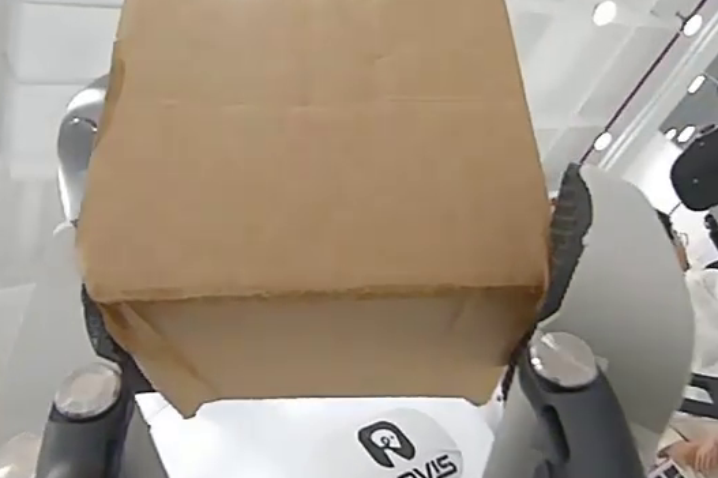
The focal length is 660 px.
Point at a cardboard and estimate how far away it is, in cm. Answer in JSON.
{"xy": [315, 202], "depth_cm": 10.4}
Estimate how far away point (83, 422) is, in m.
0.085
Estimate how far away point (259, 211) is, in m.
0.104
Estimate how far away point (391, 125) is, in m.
0.110
